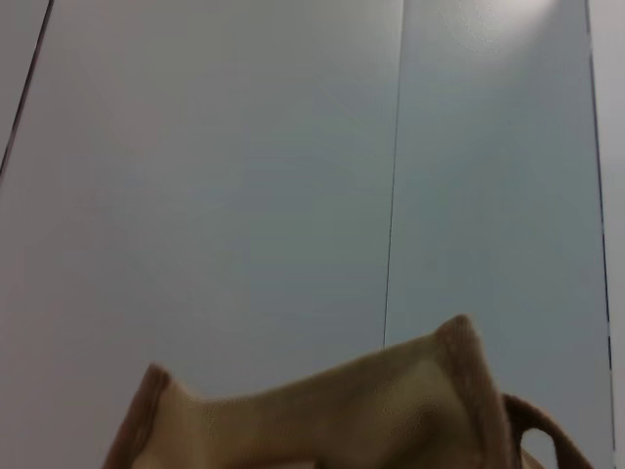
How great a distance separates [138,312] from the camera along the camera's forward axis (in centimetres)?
47.9

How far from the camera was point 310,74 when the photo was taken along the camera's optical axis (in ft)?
2.050

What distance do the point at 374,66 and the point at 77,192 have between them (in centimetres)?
36.7

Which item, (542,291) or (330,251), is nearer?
(330,251)

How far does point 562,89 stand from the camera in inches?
34.48

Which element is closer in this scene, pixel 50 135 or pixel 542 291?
pixel 50 135

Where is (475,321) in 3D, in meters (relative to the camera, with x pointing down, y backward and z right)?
(0.096, -0.676, 0.191)

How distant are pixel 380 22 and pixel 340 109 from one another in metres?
0.138

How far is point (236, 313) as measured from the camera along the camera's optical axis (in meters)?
0.523

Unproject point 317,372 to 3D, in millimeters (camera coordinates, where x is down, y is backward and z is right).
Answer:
(125, -547, 11)

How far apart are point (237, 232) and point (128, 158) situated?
0.113 metres

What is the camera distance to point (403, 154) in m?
0.675

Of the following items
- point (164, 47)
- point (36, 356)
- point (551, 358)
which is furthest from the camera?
point (551, 358)

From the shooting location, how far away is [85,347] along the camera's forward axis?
1.485 ft

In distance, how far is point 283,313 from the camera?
0.548 meters

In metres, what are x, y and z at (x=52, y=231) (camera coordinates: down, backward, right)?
(-0.005, -0.456, -0.193)

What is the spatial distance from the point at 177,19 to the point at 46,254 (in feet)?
0.809

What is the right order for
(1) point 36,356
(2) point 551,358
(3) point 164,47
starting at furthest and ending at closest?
(2) point 551,358 → (3) point 164,47 → (1) point 36,356

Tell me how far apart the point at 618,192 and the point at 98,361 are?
715 mm

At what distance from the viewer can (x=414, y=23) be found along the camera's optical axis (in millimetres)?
732

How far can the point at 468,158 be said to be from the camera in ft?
2.399

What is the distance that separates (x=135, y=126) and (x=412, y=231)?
1.029ft

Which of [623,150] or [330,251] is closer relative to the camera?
[330,251]
